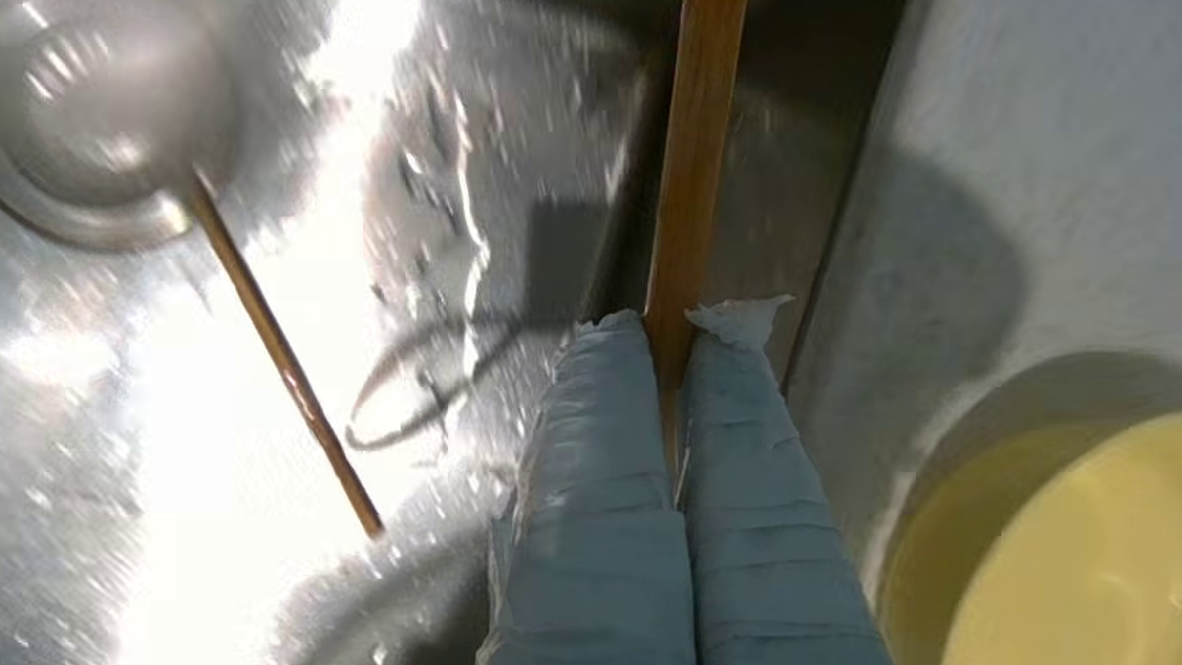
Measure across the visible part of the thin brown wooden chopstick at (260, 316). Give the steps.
True span ~ 18.8 cm
Endpoints: (190, 181), (375, 535)
Span in pixels = sqrt((375 - 190)**2 + (535 - 181)**2) = 399 px
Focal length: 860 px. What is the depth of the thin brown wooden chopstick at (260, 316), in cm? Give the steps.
Depth = focal length * true span / span in pixels = 860 * 18.8 / 399 = 40.5 cm
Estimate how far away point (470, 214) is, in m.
0.419
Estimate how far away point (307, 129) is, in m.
0.402
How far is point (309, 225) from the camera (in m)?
0.407
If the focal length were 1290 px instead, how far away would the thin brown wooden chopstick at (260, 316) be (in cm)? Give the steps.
Depth = focal length * true span / span in pixels = 1290 * 18.8 / 399 = 60.8 cm
